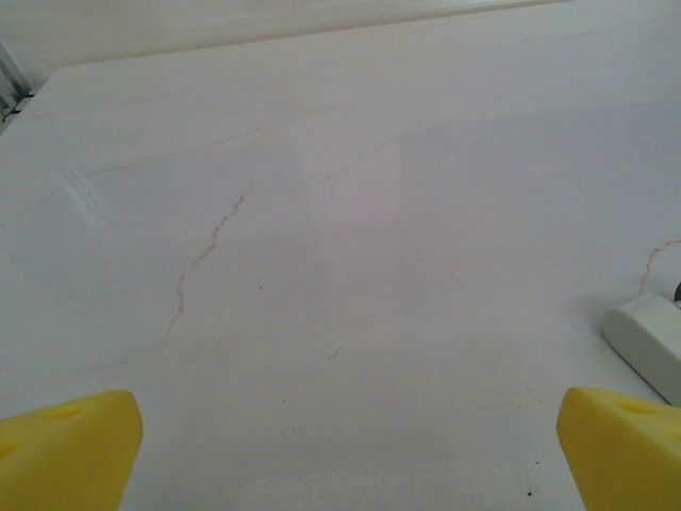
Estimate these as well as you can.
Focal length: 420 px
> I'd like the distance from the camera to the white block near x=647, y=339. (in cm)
14.2 cm
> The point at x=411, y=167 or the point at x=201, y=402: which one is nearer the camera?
The point at x=201, y=402
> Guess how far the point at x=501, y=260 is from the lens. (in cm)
19.3 cm
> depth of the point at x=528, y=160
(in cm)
23.7 cm
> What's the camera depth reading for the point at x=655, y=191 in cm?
21.2 cm
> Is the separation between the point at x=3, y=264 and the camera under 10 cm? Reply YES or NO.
NO
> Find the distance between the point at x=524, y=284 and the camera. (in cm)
18.3 cm
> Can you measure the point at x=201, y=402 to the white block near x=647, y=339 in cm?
16.4 cm
